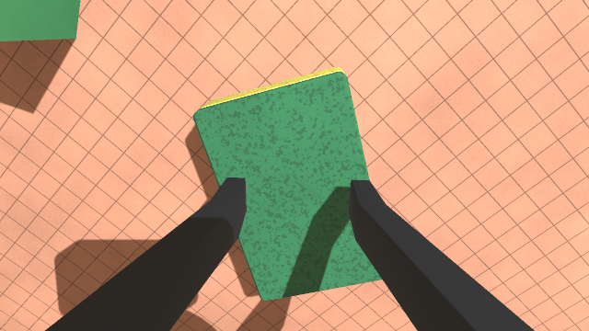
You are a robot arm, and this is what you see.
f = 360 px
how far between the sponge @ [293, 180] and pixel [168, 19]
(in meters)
My estimate is 0.087 meters.
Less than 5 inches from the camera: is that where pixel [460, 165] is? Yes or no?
no
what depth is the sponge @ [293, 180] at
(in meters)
It's roughly 0.151 meters from the lens.
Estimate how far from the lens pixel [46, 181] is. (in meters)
Pixel [46, 181] sits about 0.185 meters away.
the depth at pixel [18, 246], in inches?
It's 7.9 inches away.
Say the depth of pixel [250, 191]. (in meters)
The depth is 0.154 meters.
